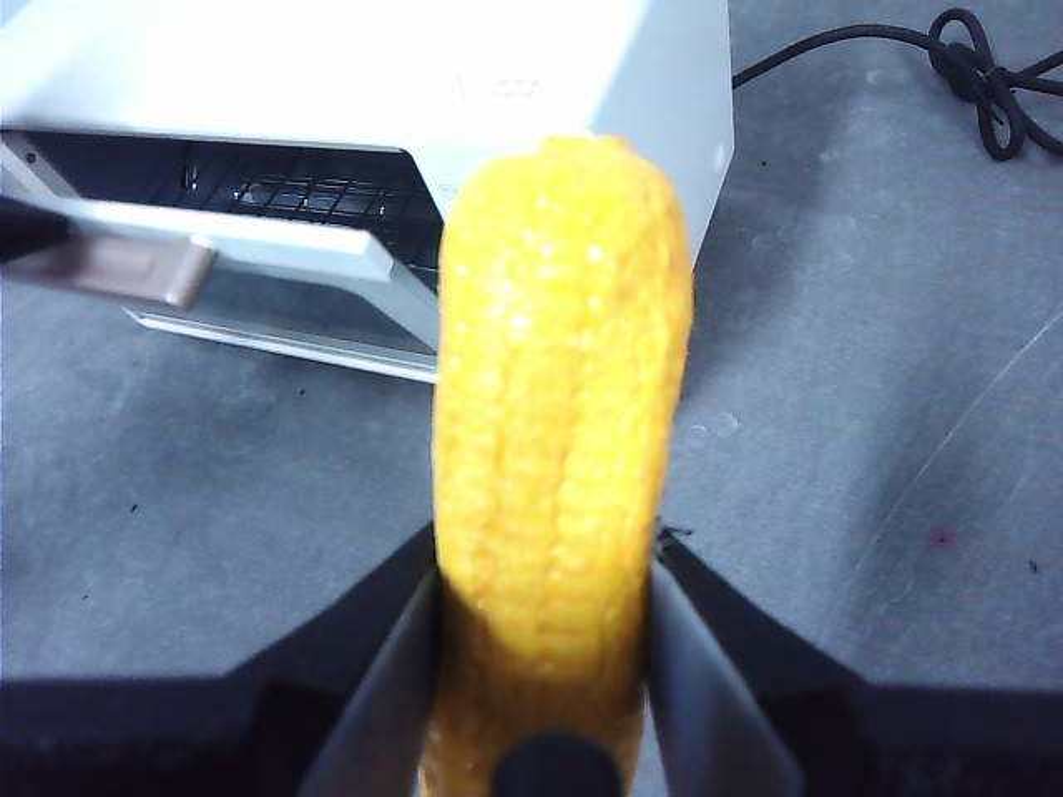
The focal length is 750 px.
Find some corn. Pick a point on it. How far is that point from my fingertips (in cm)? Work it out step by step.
Where the fingertips would meet: pixel (544, 540), depth ≈ 13.4 cm
Corn: pixel (557, 449), depth ≈ 9.7 cm
Ahead = object depth - fingertip depth = 9.7 - 13.4 = -3.7 cm
Right of the fingertips ≈ 0.2 cm
Down from the fingertips ≈ -1.9 cm
Straight-line distance = √(ahead² + right² + down²) = √((-3.7)² + 0.2² + (-1.9)²) = 4.2 cm
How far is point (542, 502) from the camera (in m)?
0.10
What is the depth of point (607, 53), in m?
0.27
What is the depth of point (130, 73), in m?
0.34
